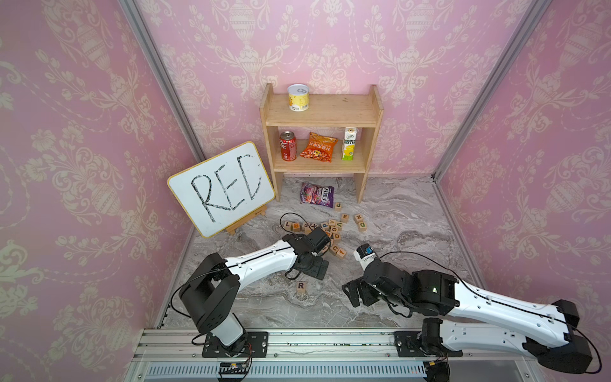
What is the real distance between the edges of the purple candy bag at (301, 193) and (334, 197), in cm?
16.4
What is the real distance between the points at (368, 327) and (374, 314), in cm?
4.5
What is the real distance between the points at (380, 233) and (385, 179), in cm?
33.2
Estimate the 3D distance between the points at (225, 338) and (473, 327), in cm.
62.1
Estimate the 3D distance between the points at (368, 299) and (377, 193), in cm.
64.9
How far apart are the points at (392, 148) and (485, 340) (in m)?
0.815
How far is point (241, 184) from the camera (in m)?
0.964
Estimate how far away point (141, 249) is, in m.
0.776
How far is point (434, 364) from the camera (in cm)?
72.3
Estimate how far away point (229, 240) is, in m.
0.998
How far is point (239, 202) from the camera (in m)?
0.987
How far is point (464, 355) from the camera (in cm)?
73.7
